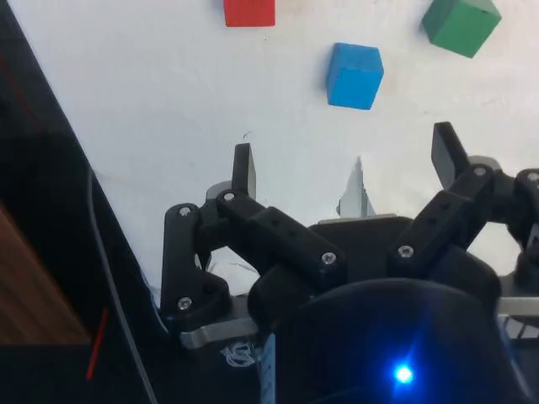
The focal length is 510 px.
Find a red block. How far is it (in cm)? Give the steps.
Location: (248, 13)
Edge pixels: (224, 13), (274, 13)
Size in pixels = 274 − 224 = 50 px
Actual size ≈ 4.9 cm
Distance from the camera = focal length × actual size / size in pixels = 510 × 4.9 / 50 = 50.0 cm
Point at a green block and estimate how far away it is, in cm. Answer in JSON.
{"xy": [461, 26], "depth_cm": 50.0}
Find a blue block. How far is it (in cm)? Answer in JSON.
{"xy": [354, 75], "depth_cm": 54.1}
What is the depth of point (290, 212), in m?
0.777
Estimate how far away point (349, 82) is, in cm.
54.8
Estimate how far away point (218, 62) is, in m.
0.591
